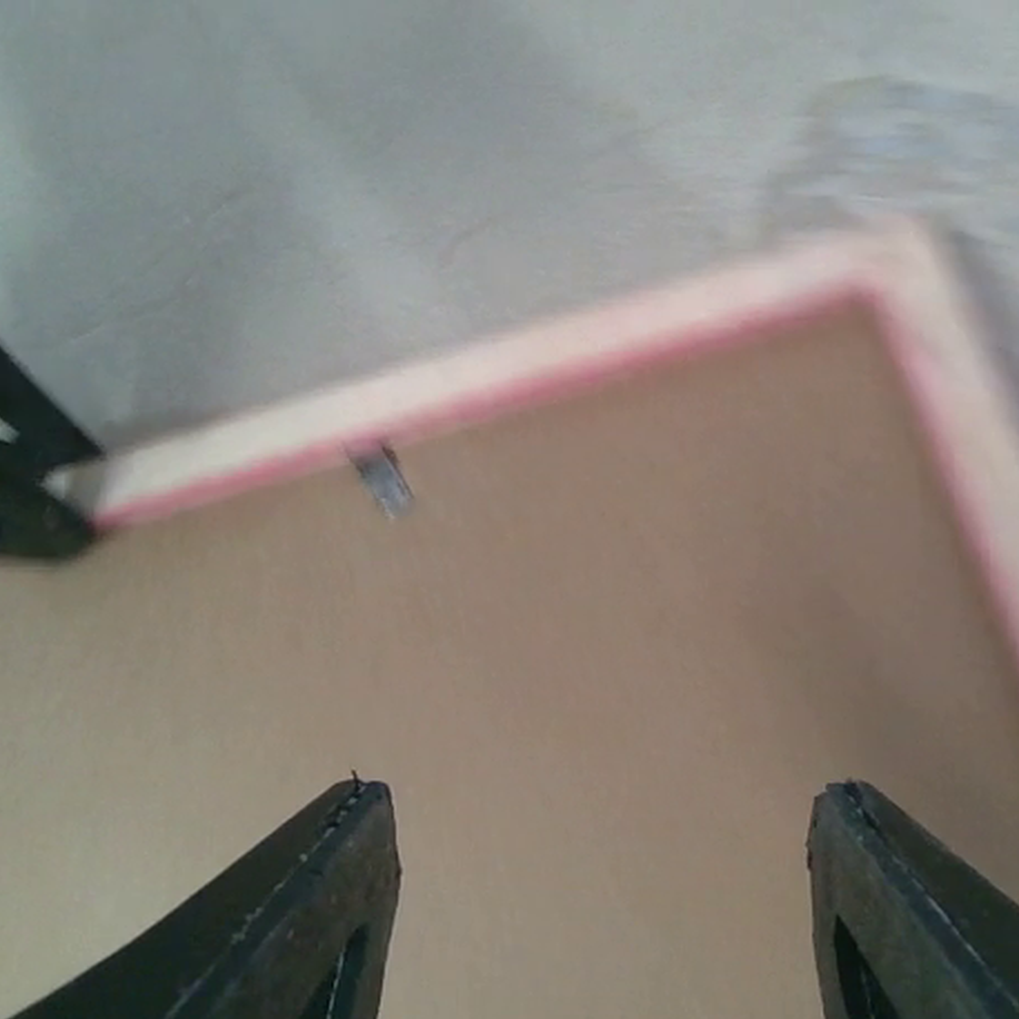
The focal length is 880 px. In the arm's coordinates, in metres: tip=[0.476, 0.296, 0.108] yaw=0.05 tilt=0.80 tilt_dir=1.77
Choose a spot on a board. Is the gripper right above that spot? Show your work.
Board: pixel (621, 604)
Where the gripper would land: (674, 832)
Gap right in the image ≈ -0.012 m
Gap up in the image ≈ 0.049 m
Image right, in the arm's axes = (cos(yaw), sin(yaw)) = (cos(0.05), sin(0.05)) = (0.999, 0.050)
Image up, in the arm's axes = (-sin(yaw), cos(yaw)) = (-0.050, 0.999)
Move = gap right × image right + gap up × image up = -0.012 × (0.999, 0.050) + 0.049 × (-0.050, 0.999) = (-0.014, 0.048) m
Goal = tip + move = (0.476, 0.296) + (-0.014, 0.048) = (0.462, 0.344) m
Distance to move = √((-0.014)² + 0.048²) = 0.050 m
Lined up (within 0.02 m)? 0.050 ≥ 0.02, so no
